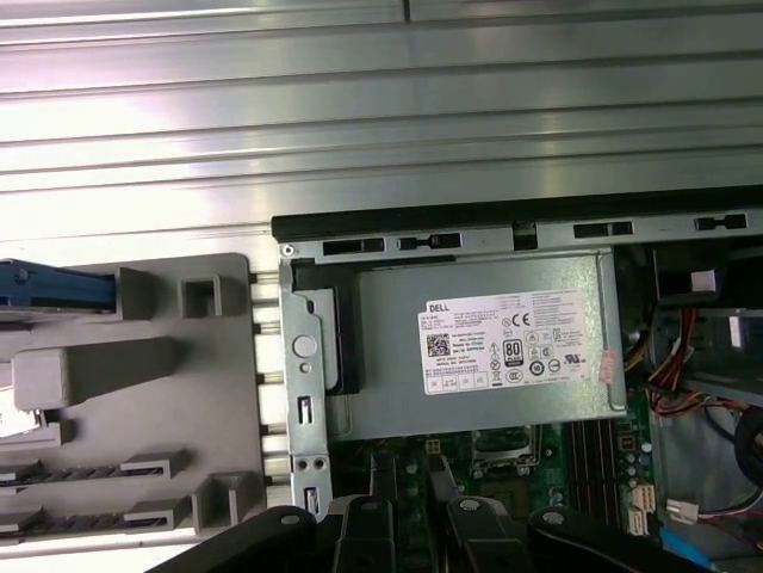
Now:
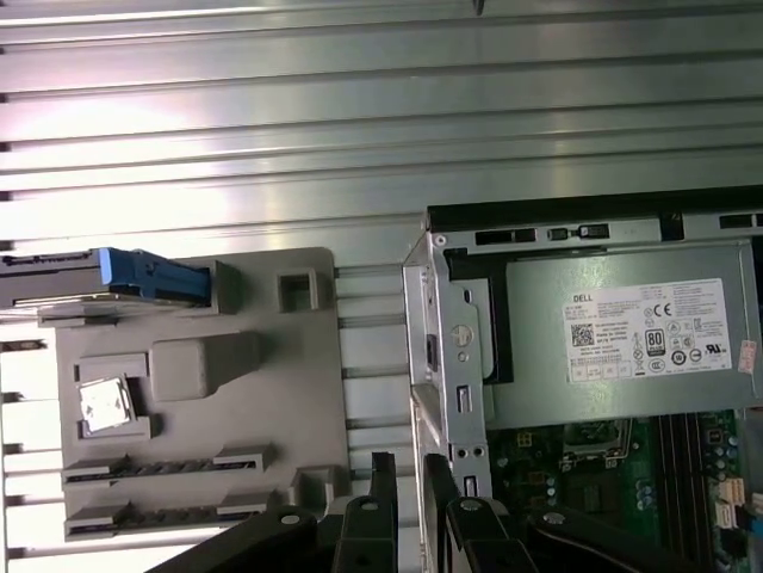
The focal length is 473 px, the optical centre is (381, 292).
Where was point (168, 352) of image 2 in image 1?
[30, 362]
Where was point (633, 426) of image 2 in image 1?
[544, 433]
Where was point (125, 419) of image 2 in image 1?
[35, 425]
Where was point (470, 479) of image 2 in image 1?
[310, 490]
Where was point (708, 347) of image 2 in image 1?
[567, 358]
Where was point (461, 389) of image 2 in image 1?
[303, 400]
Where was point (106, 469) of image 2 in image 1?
[13, 476]
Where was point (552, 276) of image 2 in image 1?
[408, 285]
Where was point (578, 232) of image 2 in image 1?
[429, 241]
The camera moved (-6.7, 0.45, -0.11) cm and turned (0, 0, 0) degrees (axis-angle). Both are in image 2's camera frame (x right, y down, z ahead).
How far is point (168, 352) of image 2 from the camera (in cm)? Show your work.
In image 1: (30, 362)
Lens distortion: small
With the camera's turn undone = (30, 362) rotated by (0, 0, 0) degrees = (30, 362)
Parallax in x = 30 - 168 = -138 px
Pixels from centre = 30 - 381 = -351 px
Depth = (focal length · move right - pixels from centre · move ahead) / parallax = (473 · (-6.7) - (-351) · (-0.11)) / (-138) = (-3169.1 - 38.61) / (-138) = -3207.71 / (-138) = 23.2 cm
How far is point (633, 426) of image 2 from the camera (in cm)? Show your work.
In image 1: (544, 433)
Lens distortion: small
With the camera's turn undone = (544, 433) rotated by (0, 0, 0) degrees = (544, 433)
Parallax in x = 544 - 633 = -89 px
Pixels from centre = 544 - 381 = 163 px
Depth = (focal length · move right - pixels from centre · move ahead) / parallax = (473 · (-6.7) - 163 · (-0.11)) / (-89) = (-3169.1 - (-17.93)) / (-89) = -3151.17 / (-89) = 35.4 cm
